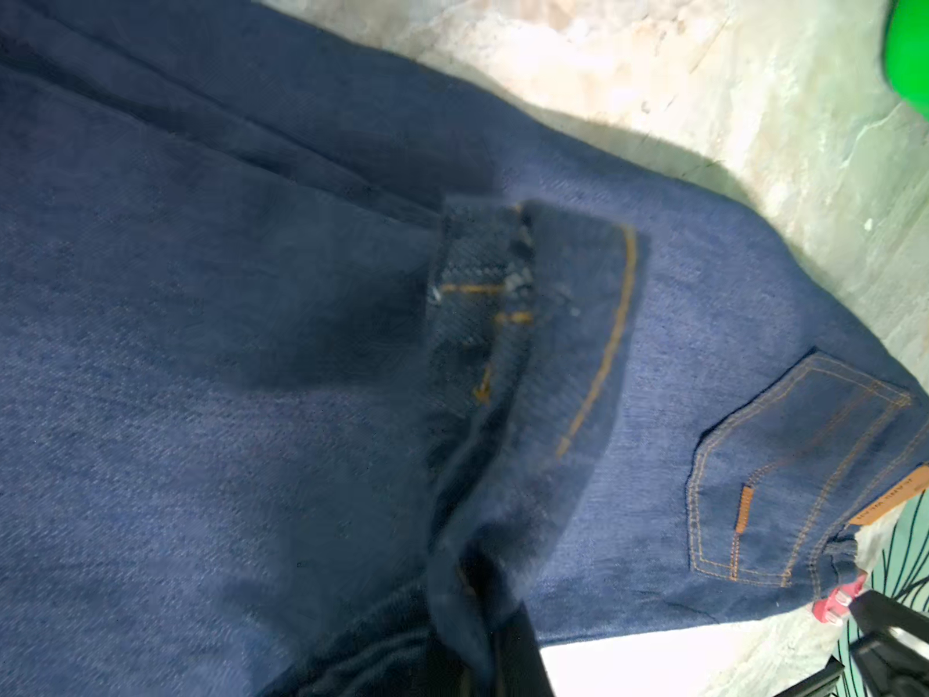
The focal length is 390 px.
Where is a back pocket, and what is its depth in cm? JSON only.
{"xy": [800, 471], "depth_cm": 26.7}
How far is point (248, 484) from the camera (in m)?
0.122
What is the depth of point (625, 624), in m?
0.228
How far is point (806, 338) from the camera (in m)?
0.202
